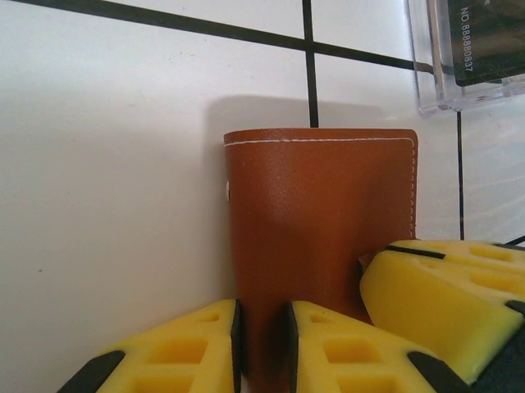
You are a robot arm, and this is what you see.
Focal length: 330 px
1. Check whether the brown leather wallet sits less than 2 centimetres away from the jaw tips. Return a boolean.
False
